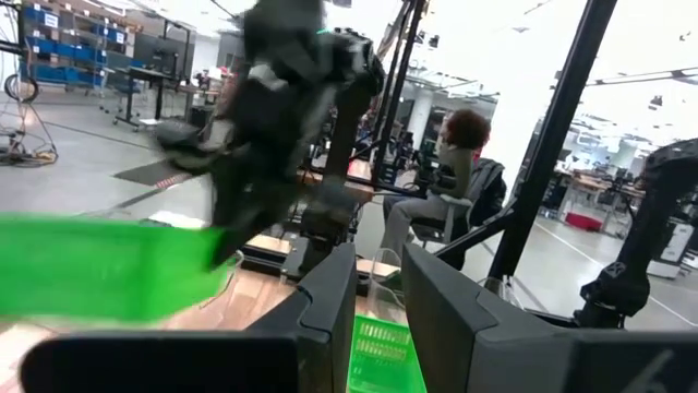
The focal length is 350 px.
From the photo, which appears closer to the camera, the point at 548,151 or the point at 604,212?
the point at 548,151

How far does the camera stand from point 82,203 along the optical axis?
8.856ft

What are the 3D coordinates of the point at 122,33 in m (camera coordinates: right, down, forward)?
(-3.322, -2.402, 5.072)

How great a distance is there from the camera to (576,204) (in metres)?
4.820

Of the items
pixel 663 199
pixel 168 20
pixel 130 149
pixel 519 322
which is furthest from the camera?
pixel 168 20

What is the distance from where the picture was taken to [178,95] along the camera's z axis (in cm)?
521.1

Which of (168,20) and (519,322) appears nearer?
(519,322)

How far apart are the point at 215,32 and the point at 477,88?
3768 millimetres

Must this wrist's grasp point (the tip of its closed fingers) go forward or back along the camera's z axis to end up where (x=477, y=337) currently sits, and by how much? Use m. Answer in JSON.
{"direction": "back", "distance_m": 0.053}

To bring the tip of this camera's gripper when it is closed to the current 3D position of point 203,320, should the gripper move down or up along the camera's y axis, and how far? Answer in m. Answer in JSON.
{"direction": "down", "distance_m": 0.160}

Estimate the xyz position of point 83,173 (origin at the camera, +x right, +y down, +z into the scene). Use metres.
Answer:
(-2.508, -0.241, 3.270)

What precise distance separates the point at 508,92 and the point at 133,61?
5280mm

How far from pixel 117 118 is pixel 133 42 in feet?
3.974

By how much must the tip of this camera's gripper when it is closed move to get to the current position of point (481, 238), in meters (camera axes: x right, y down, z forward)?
(0.236, 0.056, 0.558)

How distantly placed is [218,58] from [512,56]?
4019mm

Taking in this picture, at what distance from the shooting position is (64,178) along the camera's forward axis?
306.2cm

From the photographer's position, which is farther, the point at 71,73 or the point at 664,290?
the point at 71,73

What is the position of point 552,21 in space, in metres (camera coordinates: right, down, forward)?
(2.391, -2.109, 4.155)

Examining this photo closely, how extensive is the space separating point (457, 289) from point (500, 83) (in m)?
5.188

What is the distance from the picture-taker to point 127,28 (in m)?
5.053

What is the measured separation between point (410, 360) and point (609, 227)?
5392mm

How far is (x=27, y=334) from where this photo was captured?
1.379 ft

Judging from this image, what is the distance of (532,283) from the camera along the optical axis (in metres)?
3.082

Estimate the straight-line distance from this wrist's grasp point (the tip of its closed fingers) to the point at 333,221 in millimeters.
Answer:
562

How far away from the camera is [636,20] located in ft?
12.646

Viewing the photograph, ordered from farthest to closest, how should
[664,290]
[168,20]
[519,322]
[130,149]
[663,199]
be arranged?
[168,20] > [130,149] > [664,290] > [663,199] > [519,322]

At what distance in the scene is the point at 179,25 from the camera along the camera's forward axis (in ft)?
16.494
